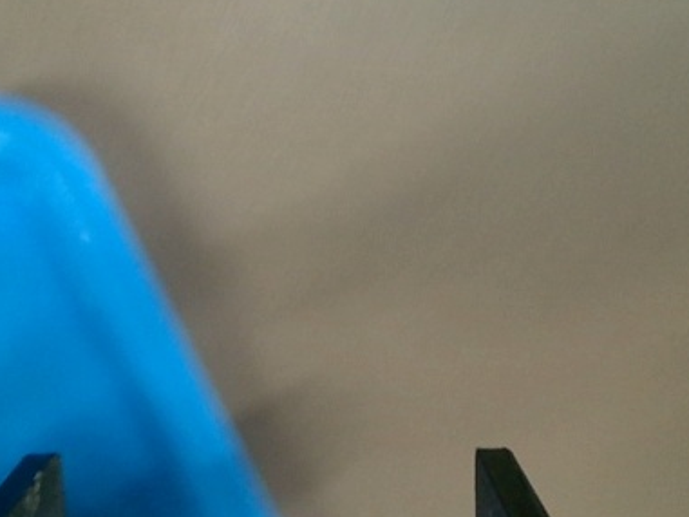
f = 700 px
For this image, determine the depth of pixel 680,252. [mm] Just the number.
292
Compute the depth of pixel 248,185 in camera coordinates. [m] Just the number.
0.245
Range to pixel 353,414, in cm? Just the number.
27.1
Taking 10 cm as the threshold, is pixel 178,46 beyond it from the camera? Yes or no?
yes
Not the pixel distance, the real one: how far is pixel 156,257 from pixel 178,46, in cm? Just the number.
7.3
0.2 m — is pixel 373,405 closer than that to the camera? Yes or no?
no
